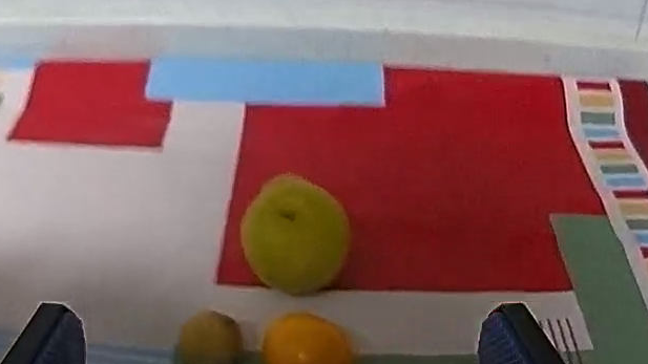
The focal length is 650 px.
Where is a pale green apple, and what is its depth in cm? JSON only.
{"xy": [292, 233], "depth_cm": 27.5}
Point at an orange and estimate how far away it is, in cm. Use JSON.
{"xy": [304, 351], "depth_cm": 24.0}
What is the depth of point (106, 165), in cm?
37.8
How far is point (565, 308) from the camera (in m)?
0.285
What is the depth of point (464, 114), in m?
0.407
